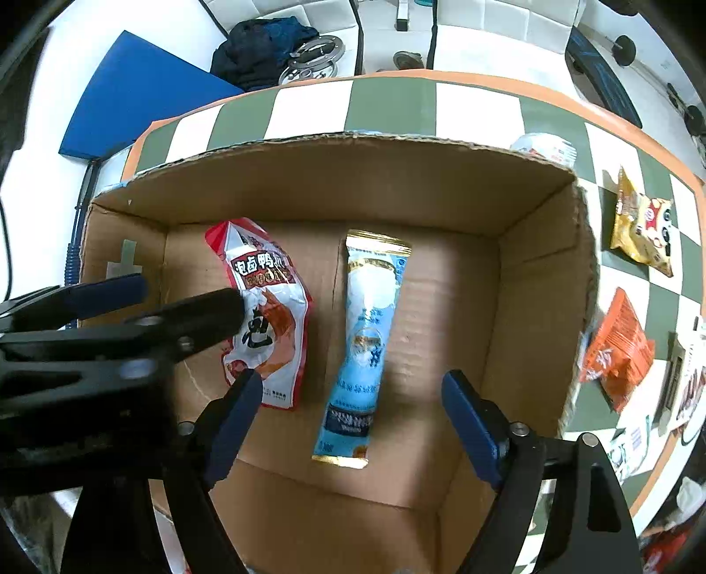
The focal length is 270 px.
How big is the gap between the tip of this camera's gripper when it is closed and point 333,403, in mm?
59

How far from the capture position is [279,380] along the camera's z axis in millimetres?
199

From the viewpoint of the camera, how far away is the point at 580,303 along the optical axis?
0.072 metres

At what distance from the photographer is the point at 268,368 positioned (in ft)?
0.666

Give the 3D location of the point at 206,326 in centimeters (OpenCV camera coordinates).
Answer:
(-4.8, 0.9, 8.2)

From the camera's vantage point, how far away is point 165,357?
0.202ft

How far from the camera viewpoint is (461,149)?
0.261 ft

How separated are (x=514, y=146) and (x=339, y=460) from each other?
0.925ft

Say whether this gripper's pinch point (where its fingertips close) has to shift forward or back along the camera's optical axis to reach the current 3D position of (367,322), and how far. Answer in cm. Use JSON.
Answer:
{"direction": "forward", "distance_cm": 4.0}

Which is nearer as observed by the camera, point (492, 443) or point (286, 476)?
point (492, 443)

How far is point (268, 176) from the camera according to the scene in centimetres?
12.3

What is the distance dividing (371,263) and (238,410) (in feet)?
0.389

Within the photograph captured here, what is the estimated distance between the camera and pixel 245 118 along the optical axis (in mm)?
221

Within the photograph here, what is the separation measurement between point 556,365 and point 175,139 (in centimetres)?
41.4

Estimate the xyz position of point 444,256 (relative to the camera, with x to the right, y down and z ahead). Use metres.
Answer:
(0.064, -0.030, 0.177)

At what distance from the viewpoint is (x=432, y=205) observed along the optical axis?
5.43 inches

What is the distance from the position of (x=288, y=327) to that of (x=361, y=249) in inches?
3.13

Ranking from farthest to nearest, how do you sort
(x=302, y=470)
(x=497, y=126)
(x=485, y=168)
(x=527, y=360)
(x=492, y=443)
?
(x=302, y=470)
(x=497, y=126)
(x=527, y=360)
(x=485, y=168)
(x=492, y=443)

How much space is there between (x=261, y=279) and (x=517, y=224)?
0.588 feet

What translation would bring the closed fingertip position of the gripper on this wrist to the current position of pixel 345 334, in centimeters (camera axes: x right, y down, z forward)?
(-0.4, -1.4, 4.7)

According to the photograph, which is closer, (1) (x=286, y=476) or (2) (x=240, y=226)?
(2) (x=240, y=226)

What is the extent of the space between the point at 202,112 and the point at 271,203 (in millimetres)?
221

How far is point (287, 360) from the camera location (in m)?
0.200

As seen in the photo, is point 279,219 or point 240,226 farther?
point 279,219

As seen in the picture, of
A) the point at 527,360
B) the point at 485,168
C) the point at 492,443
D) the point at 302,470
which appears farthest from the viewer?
the point at 302,470

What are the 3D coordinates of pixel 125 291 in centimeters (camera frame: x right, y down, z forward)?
(-13.2, -0.5, 12.0)

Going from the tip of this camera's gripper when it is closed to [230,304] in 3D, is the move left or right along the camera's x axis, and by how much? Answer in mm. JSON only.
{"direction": "left", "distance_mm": 46}
